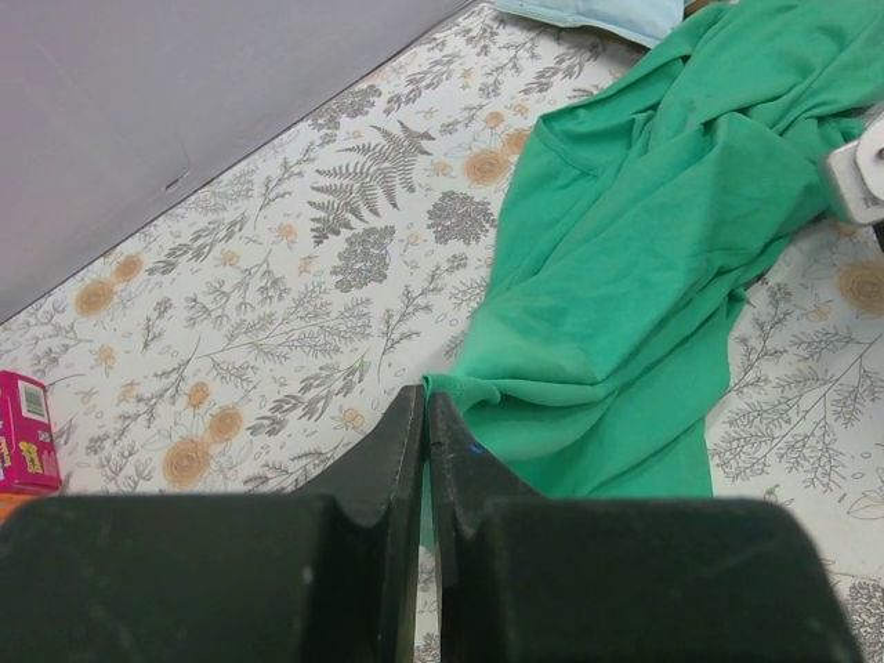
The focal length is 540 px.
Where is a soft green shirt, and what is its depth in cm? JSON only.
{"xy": [660, 189], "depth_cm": 37.3}
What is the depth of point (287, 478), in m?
0.406
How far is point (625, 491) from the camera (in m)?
0.342
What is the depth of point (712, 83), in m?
0.444
